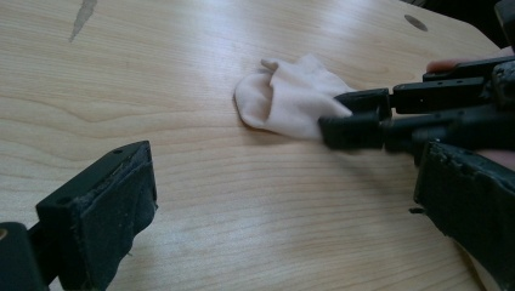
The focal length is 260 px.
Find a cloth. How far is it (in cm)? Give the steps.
Position in the image: (284, 95)
Endpoints: (236, 89), (333, 99)
Apparent span = √((333 − 236)² + (99 − 89)²) = 98 px
Real span ≈ 7.1 cm
Distance = focal length × real span / apparent span = 260 × 7.1 / 98 = 18.8 cm
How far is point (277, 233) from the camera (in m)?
0.140
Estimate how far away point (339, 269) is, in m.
0.140
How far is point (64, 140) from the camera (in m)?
0.131
